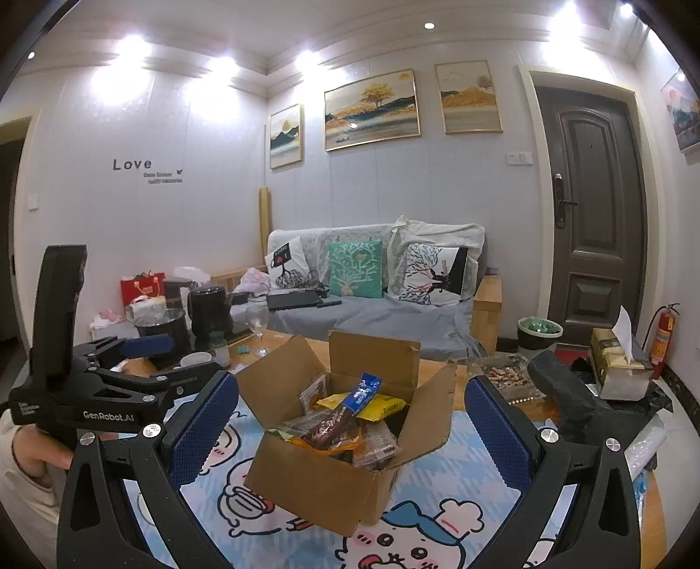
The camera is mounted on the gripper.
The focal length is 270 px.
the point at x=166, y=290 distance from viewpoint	70 cm
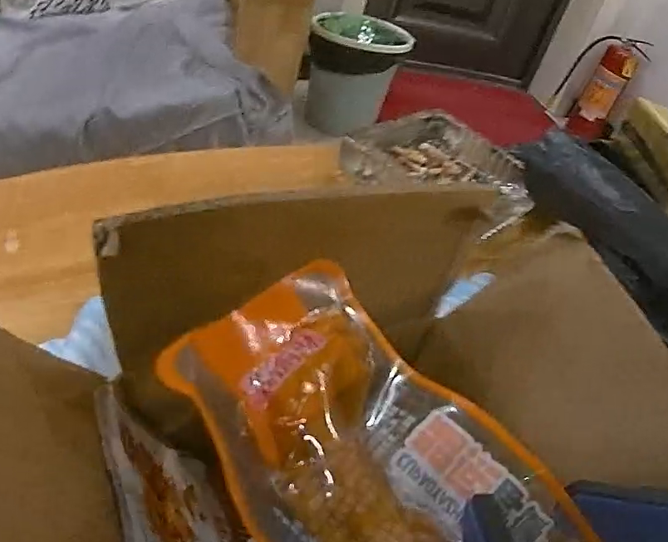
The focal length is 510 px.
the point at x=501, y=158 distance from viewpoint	51 cm
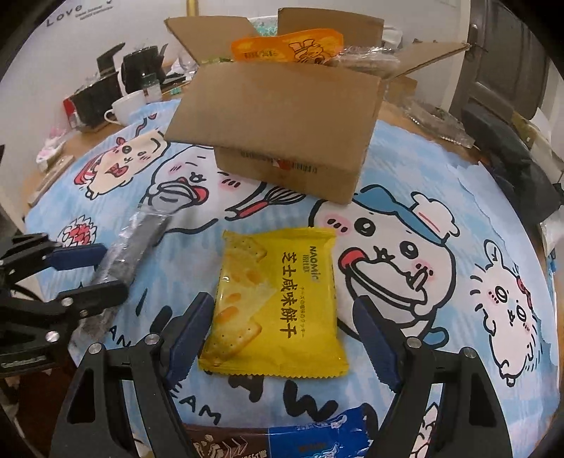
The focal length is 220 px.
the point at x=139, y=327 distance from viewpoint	12 cm
